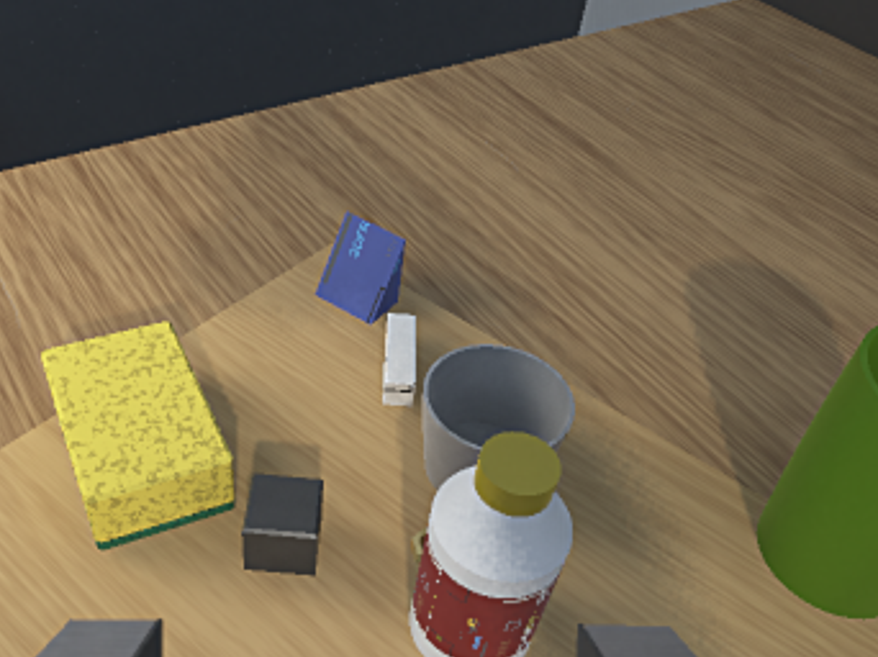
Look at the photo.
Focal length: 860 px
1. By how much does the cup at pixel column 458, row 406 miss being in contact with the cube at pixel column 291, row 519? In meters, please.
0.057 m
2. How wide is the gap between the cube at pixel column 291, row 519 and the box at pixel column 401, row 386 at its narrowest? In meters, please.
0.087 m
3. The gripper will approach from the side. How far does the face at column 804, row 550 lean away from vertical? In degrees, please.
4°
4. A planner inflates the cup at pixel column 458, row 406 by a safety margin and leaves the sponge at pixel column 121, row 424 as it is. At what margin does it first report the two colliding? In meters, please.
0.095 m
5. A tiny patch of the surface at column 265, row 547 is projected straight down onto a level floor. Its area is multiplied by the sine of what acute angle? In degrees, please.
0°
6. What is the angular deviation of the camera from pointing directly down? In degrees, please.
49°
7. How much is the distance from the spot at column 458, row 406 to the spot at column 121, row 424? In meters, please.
0.177 m
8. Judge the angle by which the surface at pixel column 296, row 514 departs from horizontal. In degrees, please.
0°
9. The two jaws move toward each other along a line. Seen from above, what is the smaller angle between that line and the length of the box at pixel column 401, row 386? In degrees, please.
88°
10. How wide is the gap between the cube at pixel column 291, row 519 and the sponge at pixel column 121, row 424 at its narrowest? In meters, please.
0.010 m
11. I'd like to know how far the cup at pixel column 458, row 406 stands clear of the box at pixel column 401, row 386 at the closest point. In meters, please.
0.021 m
